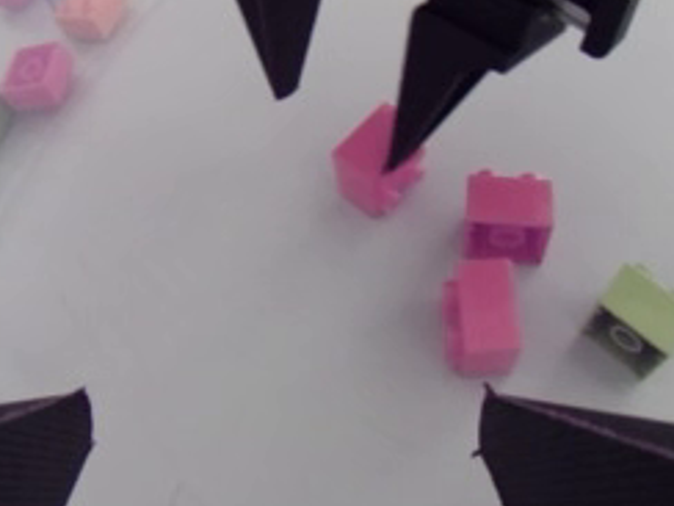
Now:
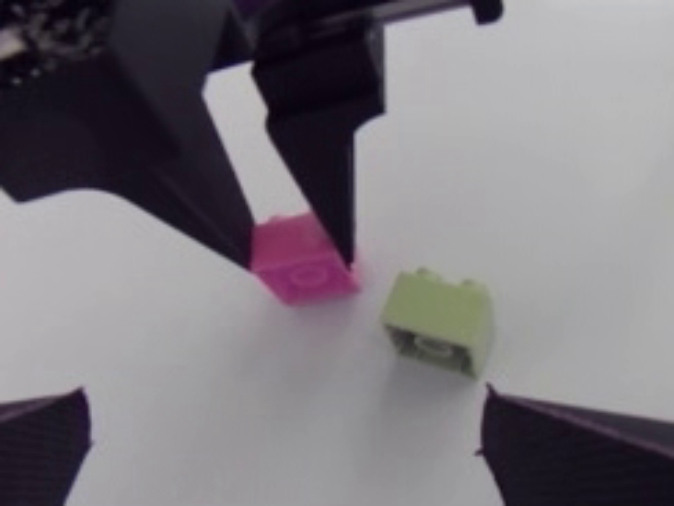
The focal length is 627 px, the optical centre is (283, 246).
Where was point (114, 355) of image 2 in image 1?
[290, 232]
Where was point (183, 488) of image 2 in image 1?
[337, 392]
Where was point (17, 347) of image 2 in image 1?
[174, 188]
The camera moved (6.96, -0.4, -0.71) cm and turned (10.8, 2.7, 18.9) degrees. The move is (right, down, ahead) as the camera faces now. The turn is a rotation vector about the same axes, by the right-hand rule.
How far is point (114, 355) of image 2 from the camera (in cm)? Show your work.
Match in image 1: (290, 232)
Lens distortion: small
Corrected for the turn = (290, 232) rotated by (-10.8, -2.7, -18.9) degrees = (275, 352)
Parallax in x = 275 - 114 = 161 px
Pixels from centre = 275 - 283 = -8 px
Depth = (focal length · move right - pixels from centre · move ahead) / parallax = (627 · 6.96 - (-8) · (-0.71)) / 161 = (4363.92 - 5.68) / 161 = 4358.24 / 161 = 27.1 cm
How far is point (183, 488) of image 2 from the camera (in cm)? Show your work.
Match in image 1: (337, 392)
Lens distortion: too large to triangulate
Estimated depth ≈ 21.9 cm
